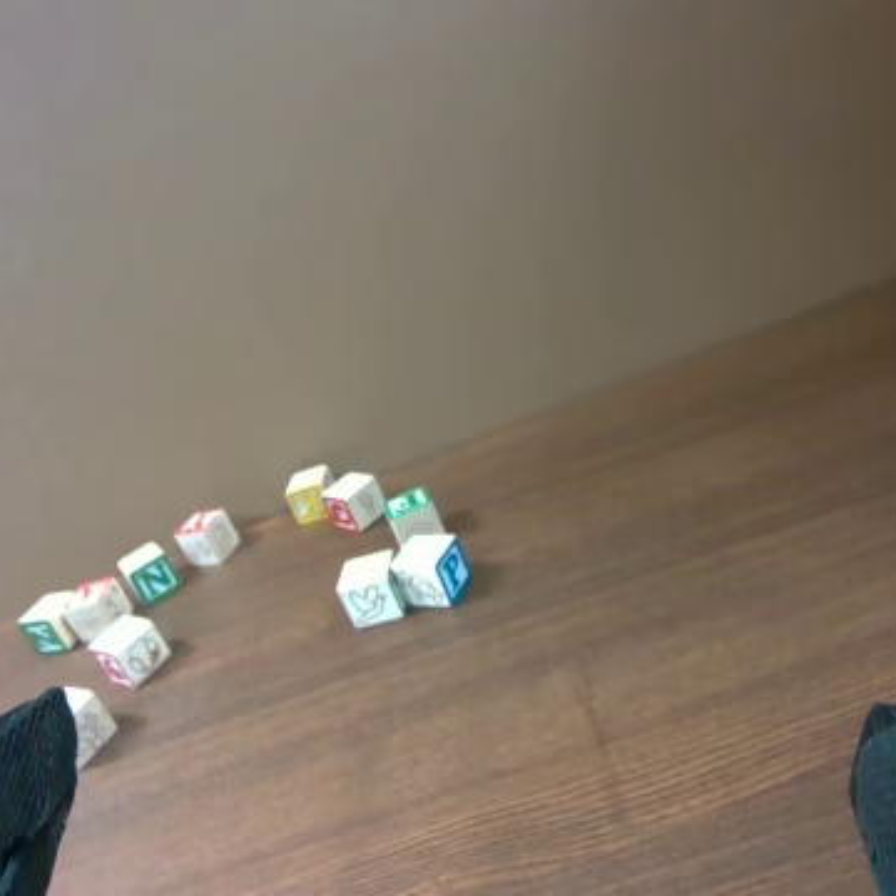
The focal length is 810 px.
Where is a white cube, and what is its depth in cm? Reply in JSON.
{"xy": [364, 588], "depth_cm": 44.5}
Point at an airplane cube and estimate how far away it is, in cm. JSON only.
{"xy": [431, 571], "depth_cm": 43.8}
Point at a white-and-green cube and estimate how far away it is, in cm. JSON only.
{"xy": [409, 511], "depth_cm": 50.1}
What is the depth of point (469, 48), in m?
0.536
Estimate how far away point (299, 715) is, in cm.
41.0
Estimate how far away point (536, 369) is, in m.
0.630
